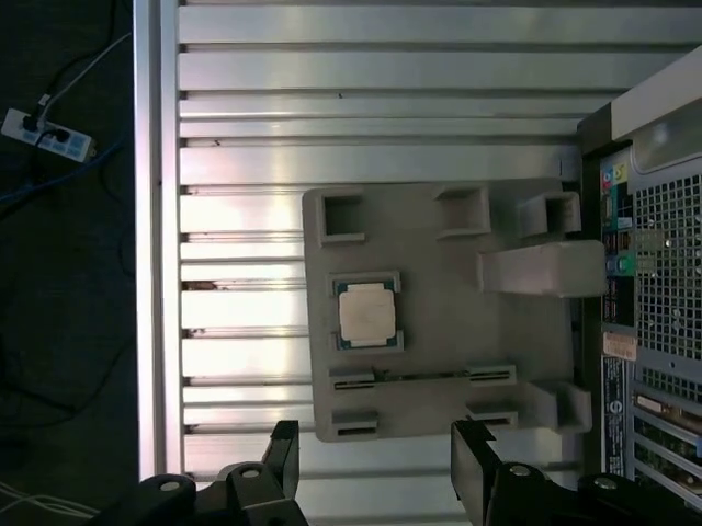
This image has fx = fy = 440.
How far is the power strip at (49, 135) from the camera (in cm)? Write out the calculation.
Actual size ≈ 7.6 cm
Edges: (44, 149), (54, 123)
Size in the image = sqrt((54 - 44)^2 + (149 - 123)^2) = 28 px
Depth = focal length * actual size / size in the image = 440 * 7.6 / 28 = 119.4 cm
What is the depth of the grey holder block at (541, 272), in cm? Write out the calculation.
Actual size ≈ 2.7 cm
Edges: (540, 244), (543, 295)
Size in the image = sqrt((543 - 540)^2 + (295 - 244)^2) = 51 px
Depth = focal length * actual size / size in the image = 440 * 2.7 / 51 = 23.3 cm
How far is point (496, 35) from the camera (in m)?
0.367
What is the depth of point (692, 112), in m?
0.250
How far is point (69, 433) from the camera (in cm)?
116.4
